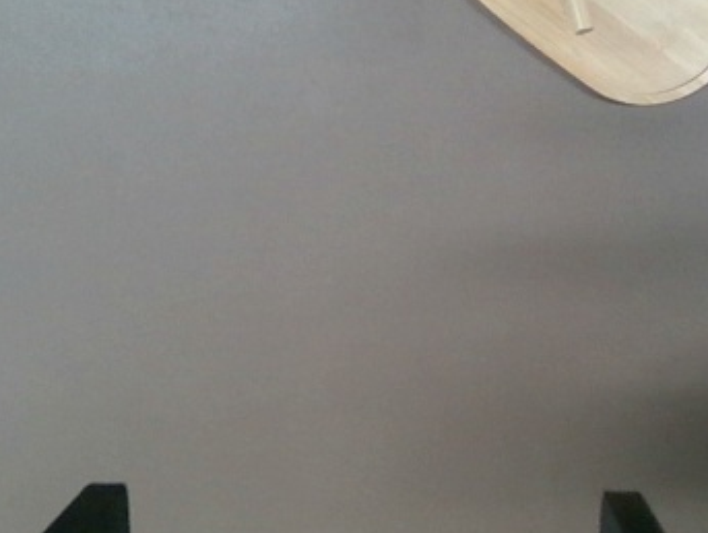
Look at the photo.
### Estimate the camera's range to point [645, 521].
133 mm from the camera.

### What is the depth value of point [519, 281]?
About 592 mm.

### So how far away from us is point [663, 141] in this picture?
Point [663, 141] sits about 557 mm away.

